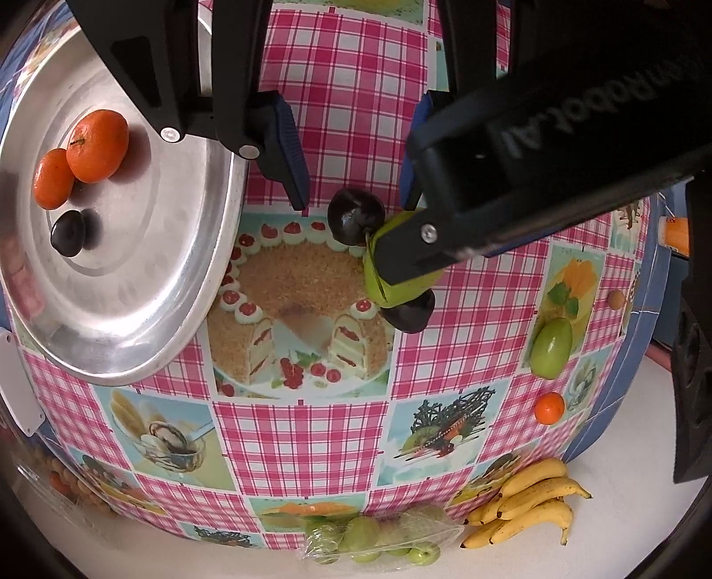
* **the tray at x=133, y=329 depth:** 12 cm
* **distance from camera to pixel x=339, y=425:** 18 cm
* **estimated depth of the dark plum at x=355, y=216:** 12 cm
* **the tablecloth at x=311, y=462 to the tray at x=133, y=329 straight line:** 16 cm
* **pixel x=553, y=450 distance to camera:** 30 cm
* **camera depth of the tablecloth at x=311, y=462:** 18 cm
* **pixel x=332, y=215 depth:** 13 cm
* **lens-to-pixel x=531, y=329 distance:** 20 cm
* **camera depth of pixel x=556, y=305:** 20 cm
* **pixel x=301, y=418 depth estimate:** 17 cm
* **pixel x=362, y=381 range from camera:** 17 cm
